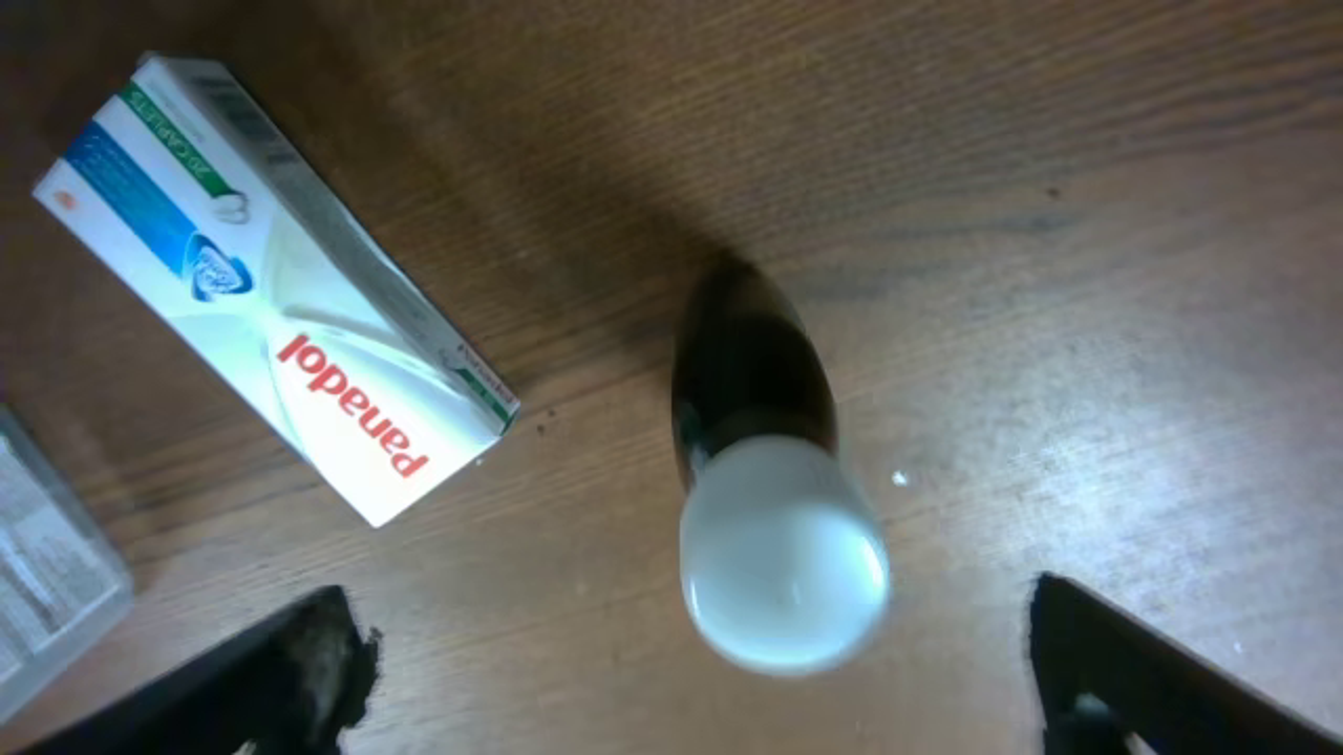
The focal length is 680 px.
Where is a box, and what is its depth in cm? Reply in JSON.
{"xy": [179, 187], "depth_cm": 16.5}
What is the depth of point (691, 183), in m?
0.185
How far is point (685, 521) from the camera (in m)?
0.100
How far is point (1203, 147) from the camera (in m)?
0.176
